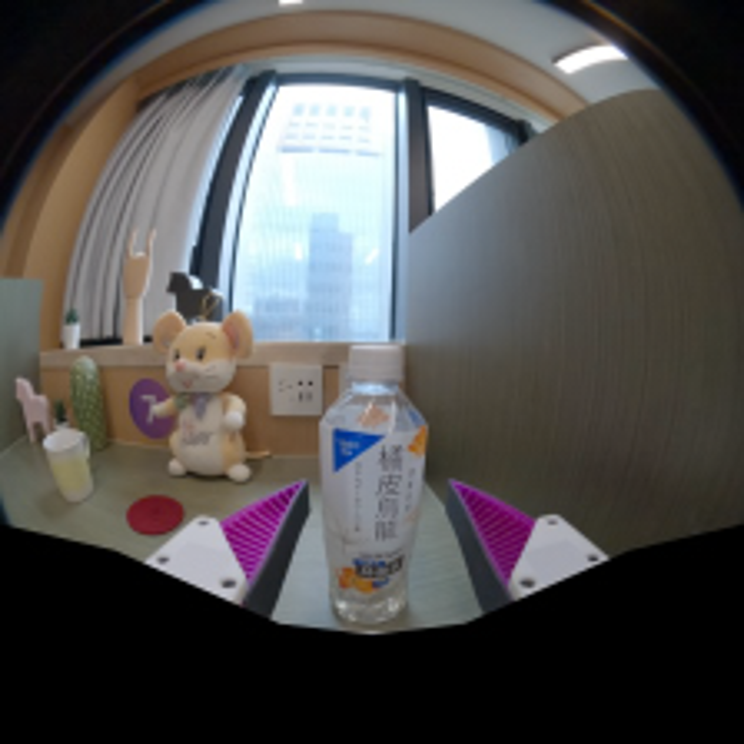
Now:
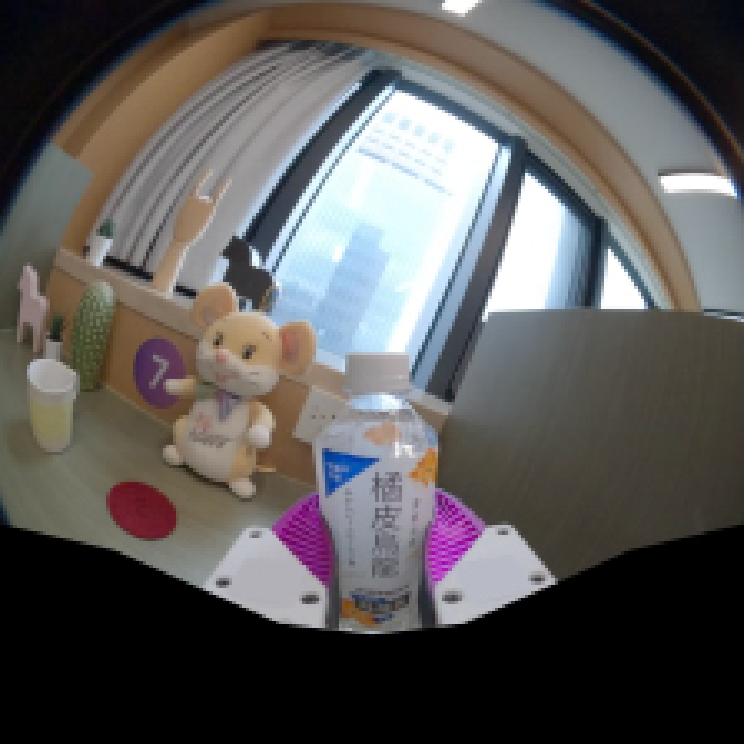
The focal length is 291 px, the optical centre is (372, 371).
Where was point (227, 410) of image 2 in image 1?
[202, 408]
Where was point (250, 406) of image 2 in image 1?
[221, 399]
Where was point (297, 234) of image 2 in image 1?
[239, 248]
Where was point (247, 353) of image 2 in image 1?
[200, 355]
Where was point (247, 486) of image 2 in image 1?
[242, 470]
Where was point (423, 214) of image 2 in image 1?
[345, 182]
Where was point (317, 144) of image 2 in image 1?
[223, 165]
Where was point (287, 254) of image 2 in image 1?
[237, 269]
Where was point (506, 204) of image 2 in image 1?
[418, 140]
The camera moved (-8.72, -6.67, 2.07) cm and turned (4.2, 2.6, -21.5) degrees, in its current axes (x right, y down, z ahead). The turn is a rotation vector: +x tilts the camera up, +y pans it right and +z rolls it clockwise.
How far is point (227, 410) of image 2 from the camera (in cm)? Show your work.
Same point in image 1: (202, 408)
Lens distortion: too large to triangulate
Depth ≈ 33.5 cm
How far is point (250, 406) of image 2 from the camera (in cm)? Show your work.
Same point in image 1: (221, 399)
Lens distortion: too large to triangulate
Depth ≈ 36.2 cm
